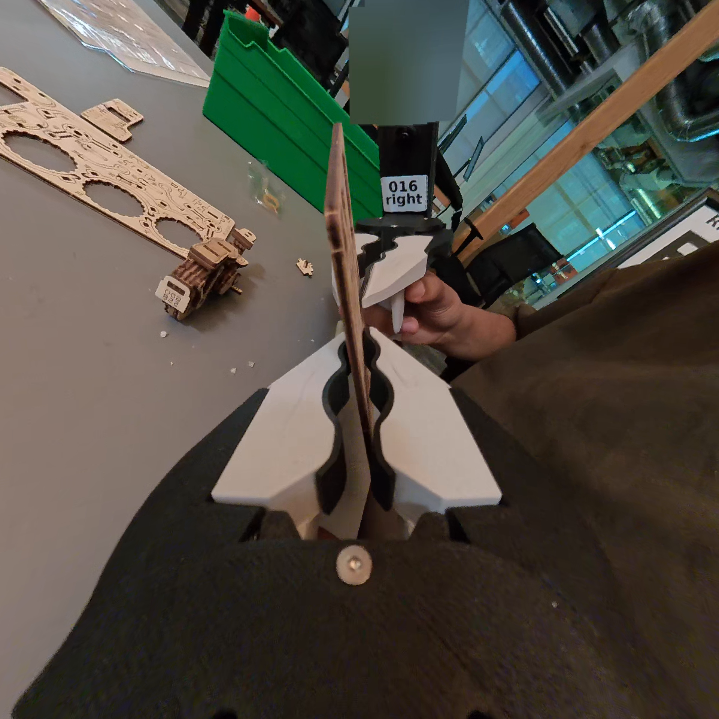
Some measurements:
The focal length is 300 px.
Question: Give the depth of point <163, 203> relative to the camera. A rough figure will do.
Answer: About 24 cm.

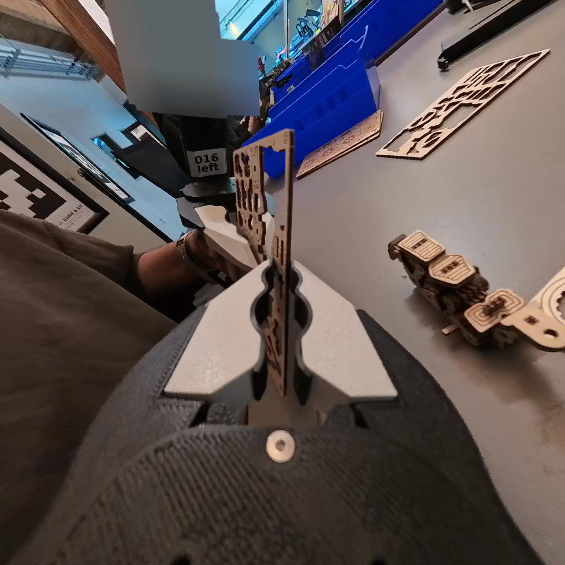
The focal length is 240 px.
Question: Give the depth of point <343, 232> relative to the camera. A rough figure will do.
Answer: About 28 cm.

